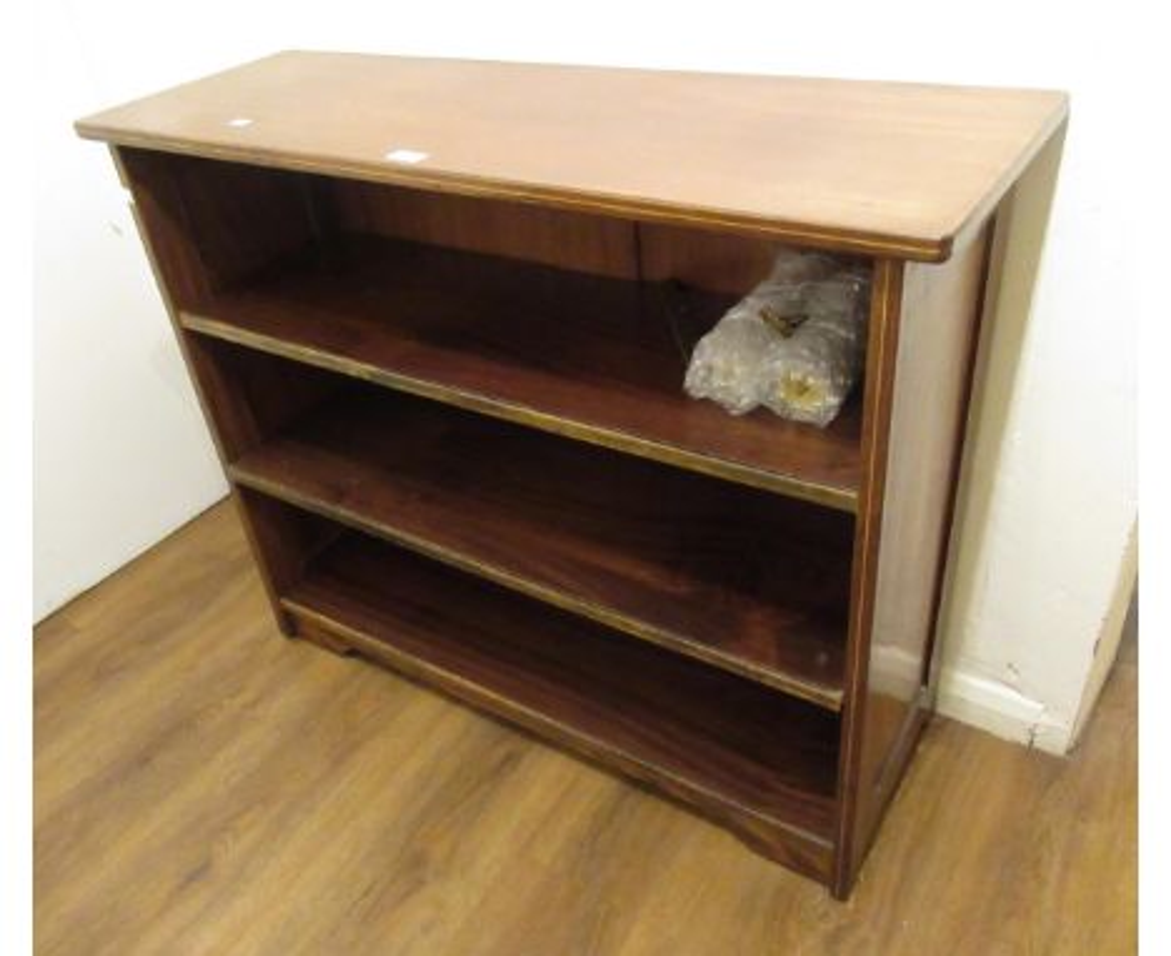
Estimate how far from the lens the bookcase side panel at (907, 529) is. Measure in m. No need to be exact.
about 1.5 m
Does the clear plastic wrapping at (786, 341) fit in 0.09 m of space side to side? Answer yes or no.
no
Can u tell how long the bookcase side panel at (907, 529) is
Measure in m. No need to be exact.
about 0.7 m
